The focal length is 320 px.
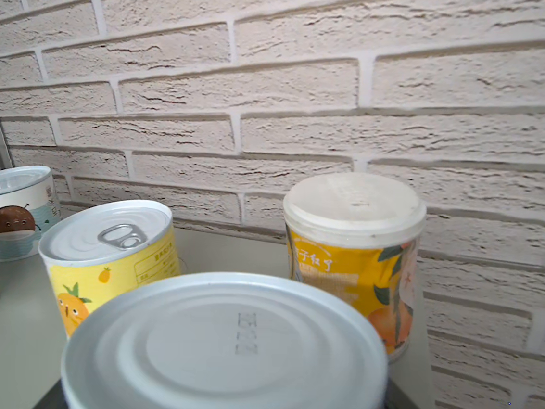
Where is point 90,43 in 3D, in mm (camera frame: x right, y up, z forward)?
(-245, 203, 395)

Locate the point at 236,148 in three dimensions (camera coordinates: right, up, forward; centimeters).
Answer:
(-4.7, 6.4, 39.3)

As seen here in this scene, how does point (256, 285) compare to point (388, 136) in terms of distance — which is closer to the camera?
point (256, 285)

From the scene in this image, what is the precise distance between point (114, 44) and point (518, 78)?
1.382 feet

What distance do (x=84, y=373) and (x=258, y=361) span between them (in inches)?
1.52

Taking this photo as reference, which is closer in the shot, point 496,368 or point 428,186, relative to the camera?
point 428,186

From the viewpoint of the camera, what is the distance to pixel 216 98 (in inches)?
14.77

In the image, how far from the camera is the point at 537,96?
29.5cm

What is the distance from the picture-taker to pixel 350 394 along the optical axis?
70mm

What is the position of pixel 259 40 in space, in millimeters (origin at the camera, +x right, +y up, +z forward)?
(-16, 161, 334)

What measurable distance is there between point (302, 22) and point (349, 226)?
24.4 centimetres

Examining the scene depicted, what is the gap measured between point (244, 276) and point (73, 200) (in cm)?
53.6

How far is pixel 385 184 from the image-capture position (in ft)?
0.586

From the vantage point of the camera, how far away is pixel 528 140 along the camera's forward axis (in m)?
0.309

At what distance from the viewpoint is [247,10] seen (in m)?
0.326

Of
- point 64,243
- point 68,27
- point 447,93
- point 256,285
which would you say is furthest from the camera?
point 68,27

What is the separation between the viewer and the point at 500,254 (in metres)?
0.354

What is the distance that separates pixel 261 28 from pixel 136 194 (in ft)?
0.953

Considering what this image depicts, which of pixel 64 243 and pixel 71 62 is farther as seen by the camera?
pixel 71 62

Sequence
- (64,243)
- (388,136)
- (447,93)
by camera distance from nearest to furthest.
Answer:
(64,243)
(447,93)
(388,136)

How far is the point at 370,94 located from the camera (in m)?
0.327

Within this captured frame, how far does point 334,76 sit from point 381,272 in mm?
230

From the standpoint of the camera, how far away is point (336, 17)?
30.7 centimetres
